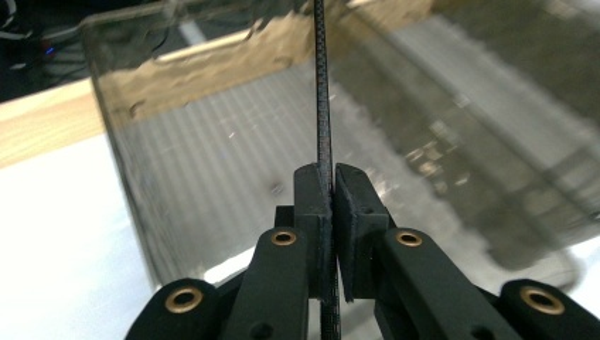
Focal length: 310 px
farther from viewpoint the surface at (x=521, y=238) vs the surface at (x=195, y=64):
the surface at (x=195, y=64)
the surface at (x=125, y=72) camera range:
23.4 centimeters
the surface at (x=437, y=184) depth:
22.2 centimeters
